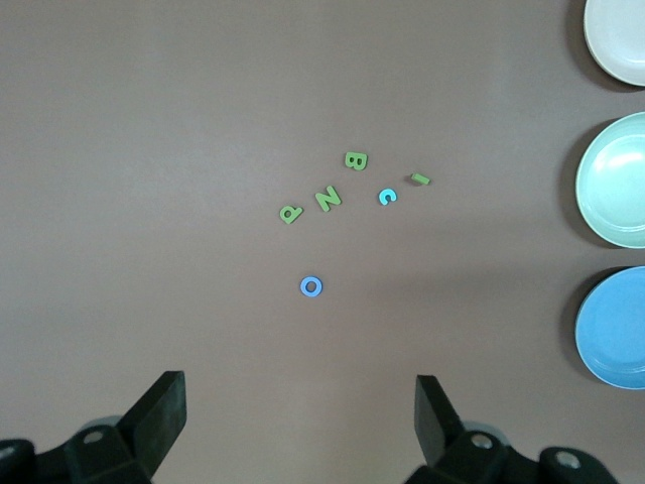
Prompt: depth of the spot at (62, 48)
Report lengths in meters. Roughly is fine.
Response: 0.59 m

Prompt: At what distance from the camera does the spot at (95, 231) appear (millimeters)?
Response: 620 mm

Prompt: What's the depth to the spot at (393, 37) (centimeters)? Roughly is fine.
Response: 57 cm

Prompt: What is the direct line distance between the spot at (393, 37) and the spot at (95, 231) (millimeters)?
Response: 549 mm

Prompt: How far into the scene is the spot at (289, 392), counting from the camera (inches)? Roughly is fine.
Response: 25 in

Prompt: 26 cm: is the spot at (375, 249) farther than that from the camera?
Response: yes

